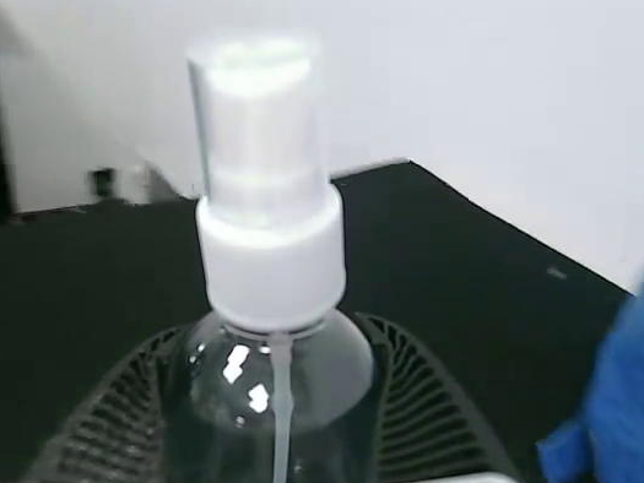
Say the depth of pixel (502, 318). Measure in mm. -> 339 millimetres
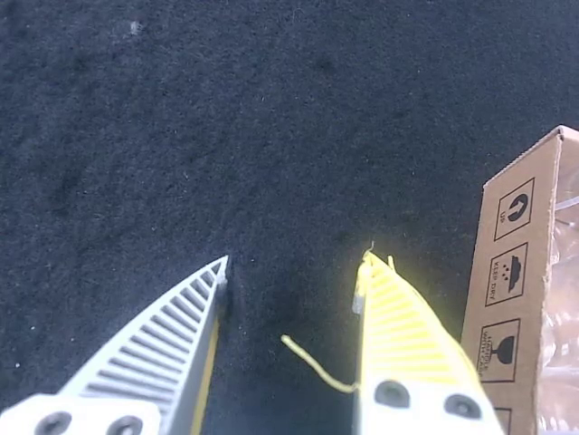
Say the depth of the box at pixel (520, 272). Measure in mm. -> 157 millimetres
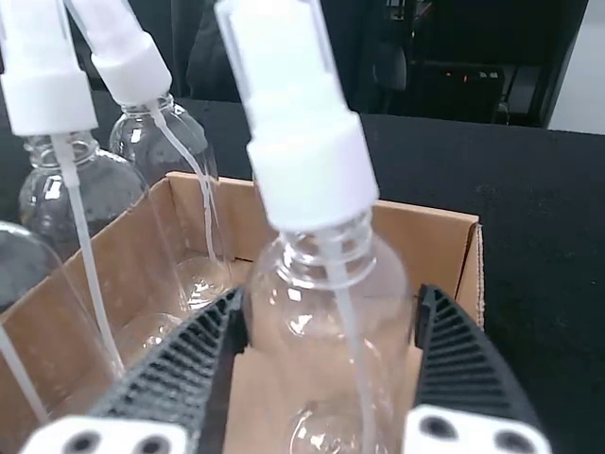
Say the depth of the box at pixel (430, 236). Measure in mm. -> 195 millimetres
